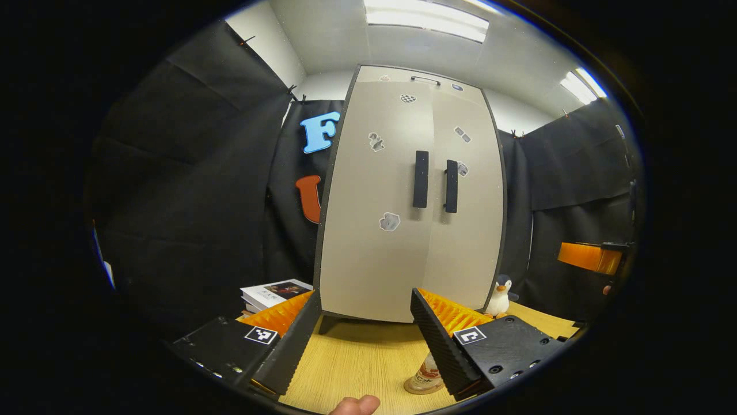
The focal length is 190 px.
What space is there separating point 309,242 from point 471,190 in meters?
0.807

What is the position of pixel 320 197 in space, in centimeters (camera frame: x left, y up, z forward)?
(24.8, 7.3, 93.6)

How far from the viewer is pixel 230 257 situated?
0.615 meters

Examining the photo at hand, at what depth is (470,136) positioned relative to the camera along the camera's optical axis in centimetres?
45.1

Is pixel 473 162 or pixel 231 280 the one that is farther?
pixel 231 280

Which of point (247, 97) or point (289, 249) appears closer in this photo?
point (247, 97)

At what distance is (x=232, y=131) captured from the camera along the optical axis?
57.5 centimetres

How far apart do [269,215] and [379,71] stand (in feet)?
3.083

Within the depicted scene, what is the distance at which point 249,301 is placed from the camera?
1.311ft

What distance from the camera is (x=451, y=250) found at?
1.360ft

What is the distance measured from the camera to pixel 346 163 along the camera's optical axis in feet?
1.418

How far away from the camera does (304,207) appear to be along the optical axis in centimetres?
92.8

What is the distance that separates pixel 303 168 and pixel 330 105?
53.4cm

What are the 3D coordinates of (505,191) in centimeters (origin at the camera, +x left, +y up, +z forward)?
(-40.3, 6.2, 42.6)

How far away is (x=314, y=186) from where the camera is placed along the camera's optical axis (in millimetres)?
936

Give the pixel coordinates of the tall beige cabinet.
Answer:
(403, 231)

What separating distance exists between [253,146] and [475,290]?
109.7 cm

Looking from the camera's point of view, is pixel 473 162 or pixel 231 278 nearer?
pixel 473 162

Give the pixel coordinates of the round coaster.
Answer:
(411, 387)

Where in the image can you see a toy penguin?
(500, 296)
